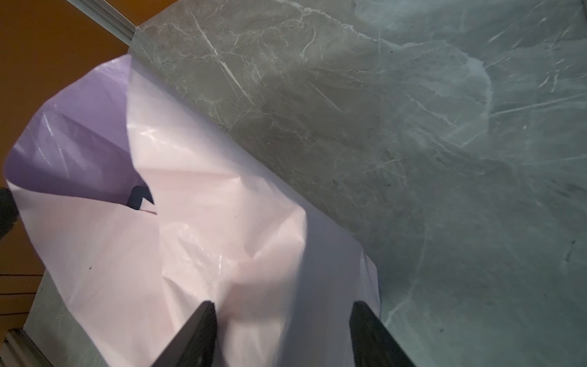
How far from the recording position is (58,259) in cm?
13.8

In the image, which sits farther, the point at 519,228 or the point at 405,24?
the point at 405,24

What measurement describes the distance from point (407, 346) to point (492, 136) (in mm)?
150

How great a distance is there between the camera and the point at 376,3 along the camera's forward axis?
0.266 m

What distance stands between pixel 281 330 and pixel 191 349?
2.9 centimetres

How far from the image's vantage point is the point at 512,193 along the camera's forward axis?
169 millimetres

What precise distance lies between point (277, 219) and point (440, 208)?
0.481ft

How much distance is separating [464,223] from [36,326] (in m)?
0.692

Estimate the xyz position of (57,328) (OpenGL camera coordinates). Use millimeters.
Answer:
(-398, -228, -408)

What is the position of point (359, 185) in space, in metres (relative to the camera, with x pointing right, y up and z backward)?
(0.057, -0.001, -0.220)

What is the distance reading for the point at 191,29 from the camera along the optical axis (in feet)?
1.551

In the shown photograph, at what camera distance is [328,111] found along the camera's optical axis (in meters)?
0.258

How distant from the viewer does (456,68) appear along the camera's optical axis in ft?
0.679

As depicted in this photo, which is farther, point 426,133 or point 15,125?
point 15,125

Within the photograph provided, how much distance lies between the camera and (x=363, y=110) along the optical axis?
23.9 cm

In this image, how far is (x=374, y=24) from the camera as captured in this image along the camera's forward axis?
26.0cm

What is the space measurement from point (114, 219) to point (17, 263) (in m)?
0.624

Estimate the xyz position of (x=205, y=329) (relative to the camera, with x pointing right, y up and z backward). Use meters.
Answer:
(-0.029, -0.044, -0.081)

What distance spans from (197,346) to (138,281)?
0.073 meters

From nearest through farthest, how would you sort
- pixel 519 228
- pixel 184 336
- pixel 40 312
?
pixel 184 336 < pixel 519 228 < pixel 40 312

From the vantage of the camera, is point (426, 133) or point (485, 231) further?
point (426, 133)

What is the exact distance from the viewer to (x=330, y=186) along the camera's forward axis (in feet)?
0.766

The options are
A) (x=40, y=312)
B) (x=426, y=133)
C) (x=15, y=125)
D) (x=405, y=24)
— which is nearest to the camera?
(x=426, y=133)
